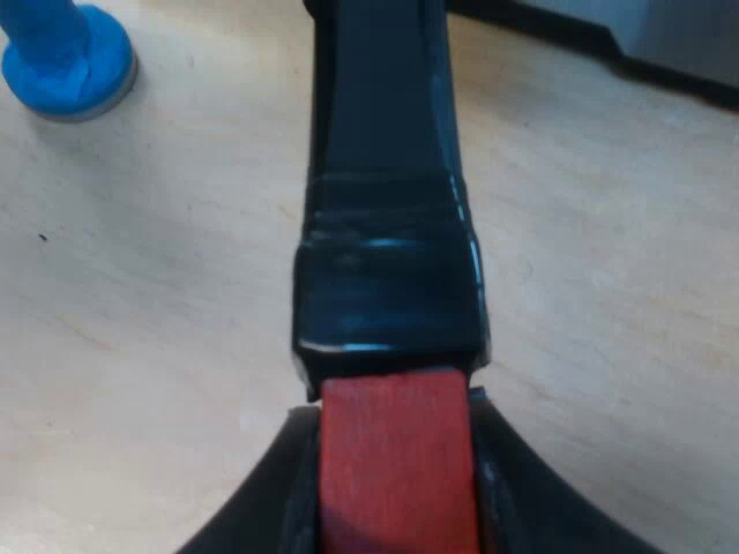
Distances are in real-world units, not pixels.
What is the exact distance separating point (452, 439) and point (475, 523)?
0.011 meters

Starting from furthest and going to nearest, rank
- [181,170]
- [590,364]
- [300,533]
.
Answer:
1. [181,170]
2. [590,364]
3. [300,533]

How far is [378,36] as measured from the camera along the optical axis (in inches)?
4.09

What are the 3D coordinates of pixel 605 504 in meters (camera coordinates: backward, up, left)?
(-0.225, -0.068, -0.071)

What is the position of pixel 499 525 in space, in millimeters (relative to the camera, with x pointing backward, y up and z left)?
(-80, -27, -13)

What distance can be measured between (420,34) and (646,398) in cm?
17.3

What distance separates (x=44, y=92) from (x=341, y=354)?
232 millimetres

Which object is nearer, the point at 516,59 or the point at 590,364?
the point at 590,364

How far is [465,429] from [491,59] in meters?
0.231

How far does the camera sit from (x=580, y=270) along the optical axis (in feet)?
0.834

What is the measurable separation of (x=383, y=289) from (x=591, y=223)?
187 millimetres

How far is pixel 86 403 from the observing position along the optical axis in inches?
9.52

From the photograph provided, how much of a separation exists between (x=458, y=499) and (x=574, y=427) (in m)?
0.157

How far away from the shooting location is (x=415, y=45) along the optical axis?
0.104 m

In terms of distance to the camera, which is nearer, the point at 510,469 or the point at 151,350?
the point at 510,469

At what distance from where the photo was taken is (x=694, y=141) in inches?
10.70

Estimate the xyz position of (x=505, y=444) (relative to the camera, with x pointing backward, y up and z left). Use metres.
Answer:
(-0.090, -0.020, -0.016)

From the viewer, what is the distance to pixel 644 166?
0.881 feet

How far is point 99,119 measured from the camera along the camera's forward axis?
283 mm

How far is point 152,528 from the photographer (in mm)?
227

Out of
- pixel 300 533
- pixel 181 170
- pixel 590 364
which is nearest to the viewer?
pixel 300 533

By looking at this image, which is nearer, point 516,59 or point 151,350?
point 151,350

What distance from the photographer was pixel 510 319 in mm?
248
